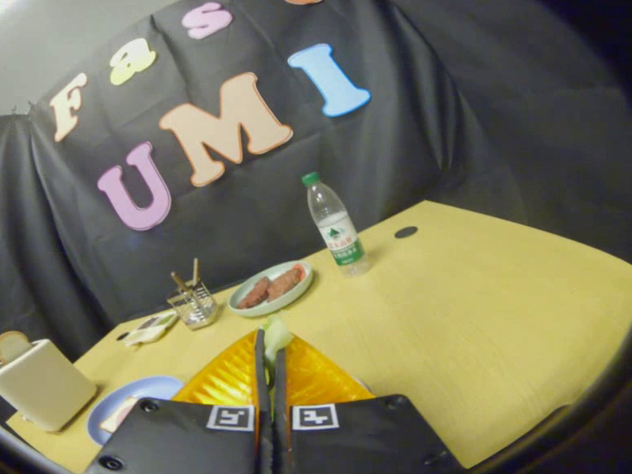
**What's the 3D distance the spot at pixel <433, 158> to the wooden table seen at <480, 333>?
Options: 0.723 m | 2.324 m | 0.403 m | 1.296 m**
0.723 m

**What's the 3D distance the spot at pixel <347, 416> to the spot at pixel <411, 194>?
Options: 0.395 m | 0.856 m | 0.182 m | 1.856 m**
0.856 m

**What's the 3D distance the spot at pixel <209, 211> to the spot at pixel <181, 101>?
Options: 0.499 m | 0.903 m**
0.499 m

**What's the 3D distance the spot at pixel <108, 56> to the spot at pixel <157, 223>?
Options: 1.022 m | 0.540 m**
1.022 m

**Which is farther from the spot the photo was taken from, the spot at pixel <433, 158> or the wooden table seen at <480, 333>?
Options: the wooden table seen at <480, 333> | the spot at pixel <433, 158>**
the spot at pixel <433, 158>

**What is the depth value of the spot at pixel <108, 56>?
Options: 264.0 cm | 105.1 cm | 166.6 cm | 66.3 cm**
66.3 cm

